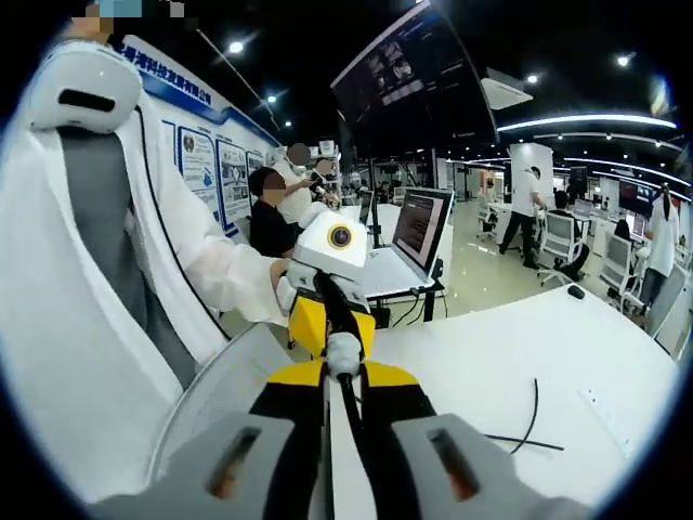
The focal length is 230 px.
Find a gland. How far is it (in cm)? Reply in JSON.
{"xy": [343, 353], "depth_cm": 11.9}
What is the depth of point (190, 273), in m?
0.281
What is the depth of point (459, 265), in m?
3.058
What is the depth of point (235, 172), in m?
2.484
